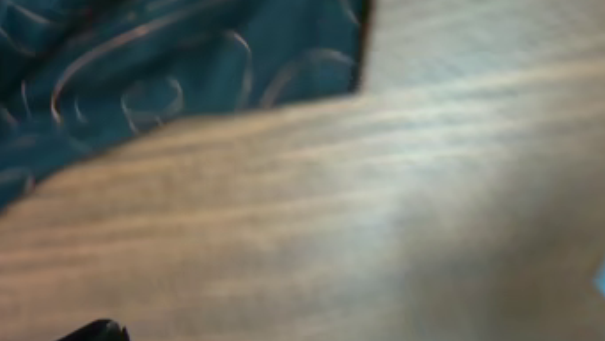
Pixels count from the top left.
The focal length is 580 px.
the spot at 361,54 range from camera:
0.243 m
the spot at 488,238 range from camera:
0.228 m
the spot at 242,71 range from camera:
0.259 m
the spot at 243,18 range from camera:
0.258 m
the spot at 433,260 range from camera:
0.235 m
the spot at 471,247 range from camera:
0.230 m
